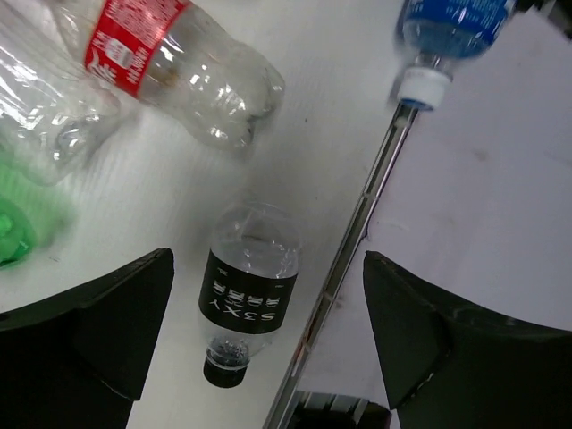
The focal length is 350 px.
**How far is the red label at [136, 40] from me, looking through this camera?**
6.7 inches from the camera.

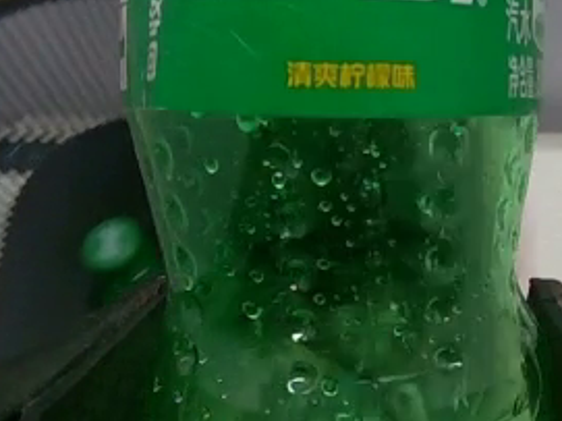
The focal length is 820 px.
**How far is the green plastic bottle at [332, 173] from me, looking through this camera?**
4.1 inches from the camera.

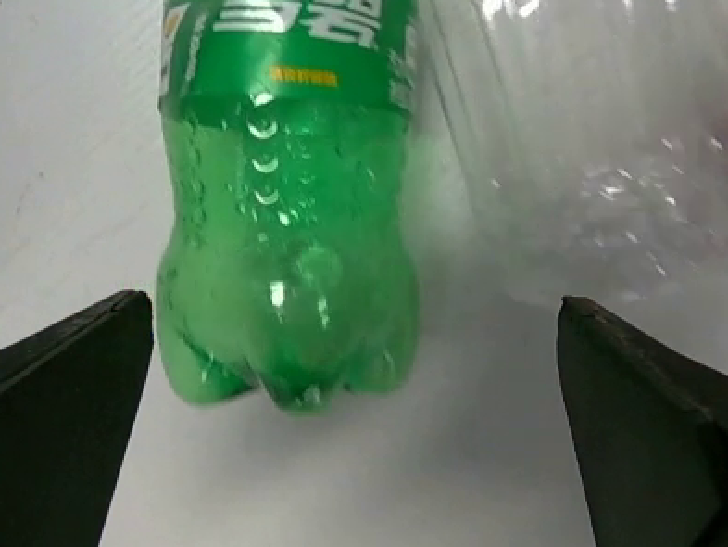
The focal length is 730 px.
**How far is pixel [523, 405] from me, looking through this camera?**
8.6 inches from the camera.

